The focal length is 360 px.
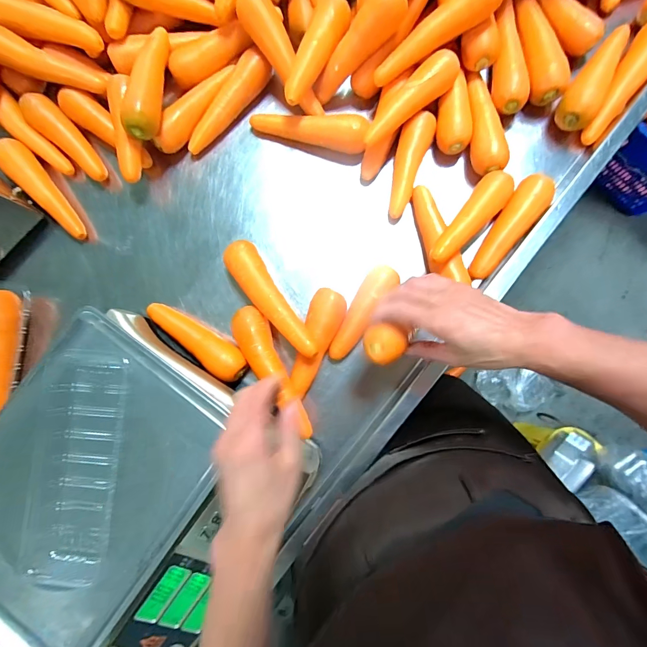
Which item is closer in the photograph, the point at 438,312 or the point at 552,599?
the point at 552,599

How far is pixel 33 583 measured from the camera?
0.38 metres

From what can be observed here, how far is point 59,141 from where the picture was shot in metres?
0.54

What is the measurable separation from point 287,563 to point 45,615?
0.27 meters

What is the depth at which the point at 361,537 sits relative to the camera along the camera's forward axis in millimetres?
334

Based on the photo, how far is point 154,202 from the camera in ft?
1.79

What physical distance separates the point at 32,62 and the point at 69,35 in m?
0.07

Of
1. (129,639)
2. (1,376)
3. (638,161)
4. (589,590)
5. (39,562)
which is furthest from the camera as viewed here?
(638,161)

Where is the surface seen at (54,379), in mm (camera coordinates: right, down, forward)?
(-304, 63, 403)

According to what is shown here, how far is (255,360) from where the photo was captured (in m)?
0.46

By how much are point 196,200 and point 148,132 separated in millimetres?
103

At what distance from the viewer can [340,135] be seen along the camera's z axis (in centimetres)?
50.4

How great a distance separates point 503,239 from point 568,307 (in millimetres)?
1036

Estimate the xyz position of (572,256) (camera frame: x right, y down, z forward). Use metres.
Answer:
(0.893, -0.241, 1.281)

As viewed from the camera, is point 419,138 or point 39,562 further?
point 419,138

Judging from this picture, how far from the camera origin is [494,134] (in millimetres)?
477

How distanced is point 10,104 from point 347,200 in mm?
542

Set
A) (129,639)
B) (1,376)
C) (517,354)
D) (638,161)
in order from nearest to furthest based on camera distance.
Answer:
1. (517,354)
2. (129,639)
3. (1,376)
4. (638,161)

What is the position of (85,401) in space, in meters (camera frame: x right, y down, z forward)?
(-0.272, 0.089, 0.407)

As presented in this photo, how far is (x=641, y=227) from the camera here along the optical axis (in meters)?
1.24

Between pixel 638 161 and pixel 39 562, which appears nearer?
pixel 39 562

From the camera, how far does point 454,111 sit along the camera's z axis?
1.605 feet

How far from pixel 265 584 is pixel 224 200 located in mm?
480
